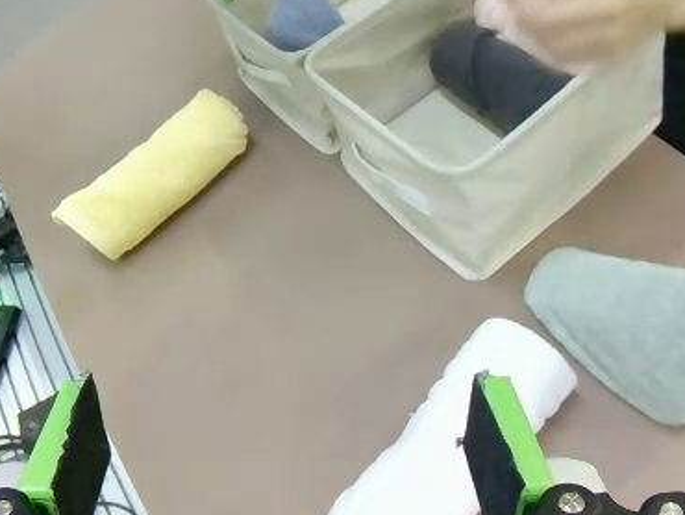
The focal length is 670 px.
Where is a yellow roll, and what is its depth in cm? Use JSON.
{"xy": [132, 199], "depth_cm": 70.1}
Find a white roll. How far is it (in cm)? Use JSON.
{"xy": [411, 504], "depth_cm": 41.7}
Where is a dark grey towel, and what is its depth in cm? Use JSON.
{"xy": [485, 73], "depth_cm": 61.6}
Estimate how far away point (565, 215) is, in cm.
57.6
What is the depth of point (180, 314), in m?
0.669
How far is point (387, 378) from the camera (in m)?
0.551
